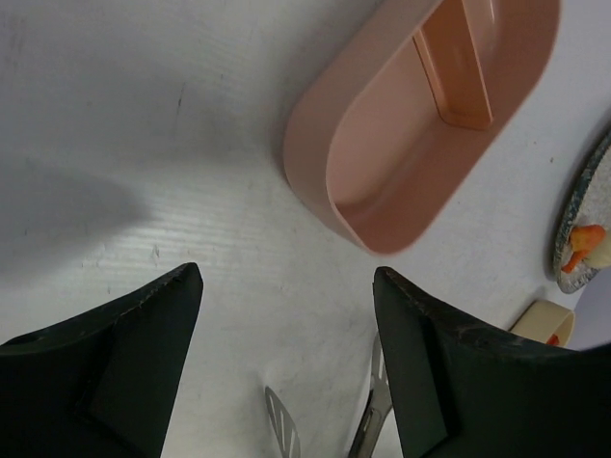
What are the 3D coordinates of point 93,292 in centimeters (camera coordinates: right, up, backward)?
(-9.4, -2.8, -16.4)

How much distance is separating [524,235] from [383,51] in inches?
14.00

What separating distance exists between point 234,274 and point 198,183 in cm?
5.7

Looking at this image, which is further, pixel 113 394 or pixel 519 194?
pixel 519 194

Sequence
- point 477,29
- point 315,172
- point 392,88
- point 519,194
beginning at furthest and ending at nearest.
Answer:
point 519,194, point 477,29, point 392,88, point 315,172

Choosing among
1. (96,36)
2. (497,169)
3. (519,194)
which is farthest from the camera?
(519,194)

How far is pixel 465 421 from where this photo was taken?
0.068 meters

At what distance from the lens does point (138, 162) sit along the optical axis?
0.156 metres

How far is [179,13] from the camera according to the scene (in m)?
0.145

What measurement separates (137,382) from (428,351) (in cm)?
7.1

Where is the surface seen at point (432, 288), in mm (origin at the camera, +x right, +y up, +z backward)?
(115, -54, -345)

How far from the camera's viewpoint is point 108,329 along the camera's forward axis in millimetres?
82

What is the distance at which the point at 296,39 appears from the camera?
0.178 metres

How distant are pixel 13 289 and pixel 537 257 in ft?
1.730

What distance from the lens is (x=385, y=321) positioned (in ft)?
0.408

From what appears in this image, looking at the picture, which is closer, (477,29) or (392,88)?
(392,88)

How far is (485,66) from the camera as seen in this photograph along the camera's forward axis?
0.254m

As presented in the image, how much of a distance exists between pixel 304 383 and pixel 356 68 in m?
0.221

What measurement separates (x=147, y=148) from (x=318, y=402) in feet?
0.787

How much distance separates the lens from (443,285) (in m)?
0.358

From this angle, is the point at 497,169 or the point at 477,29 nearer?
the point at 477,29

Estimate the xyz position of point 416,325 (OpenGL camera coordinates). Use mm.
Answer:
(27, -23, -92)

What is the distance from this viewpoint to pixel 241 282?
0.212 meters
